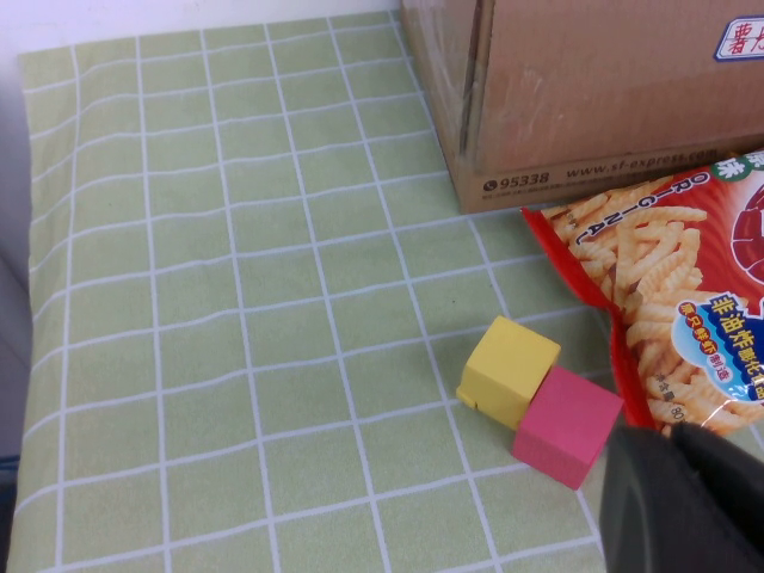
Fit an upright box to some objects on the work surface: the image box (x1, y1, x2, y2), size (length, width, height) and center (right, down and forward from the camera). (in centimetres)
1. yellow block: [456, 316, 561, 430]; [3.8, 3.4, 3.5]; [6.2, 4.5, 35.9] cm

